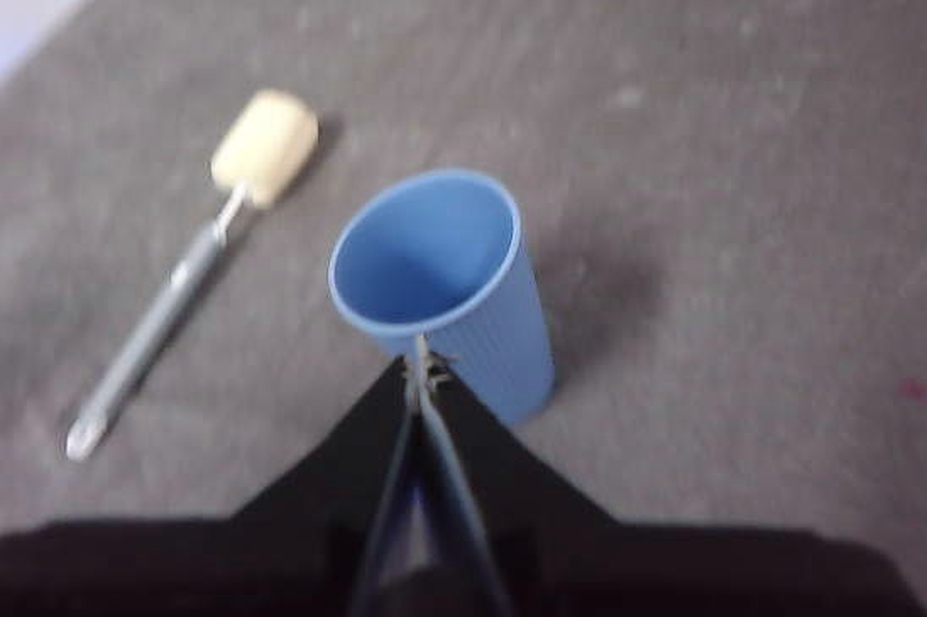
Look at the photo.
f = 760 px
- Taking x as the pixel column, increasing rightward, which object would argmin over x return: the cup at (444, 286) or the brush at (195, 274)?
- The brush
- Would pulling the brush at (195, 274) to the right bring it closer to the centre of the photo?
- Yes
